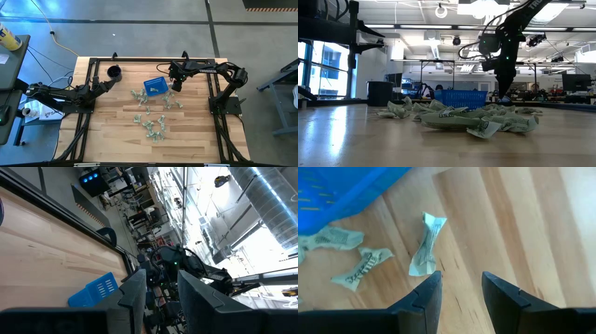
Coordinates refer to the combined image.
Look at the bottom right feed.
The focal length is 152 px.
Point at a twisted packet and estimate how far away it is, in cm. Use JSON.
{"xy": [427, 245], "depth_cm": 13.5}
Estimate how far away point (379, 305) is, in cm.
14.6
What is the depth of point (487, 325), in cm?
15.9
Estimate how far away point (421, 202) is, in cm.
13.6
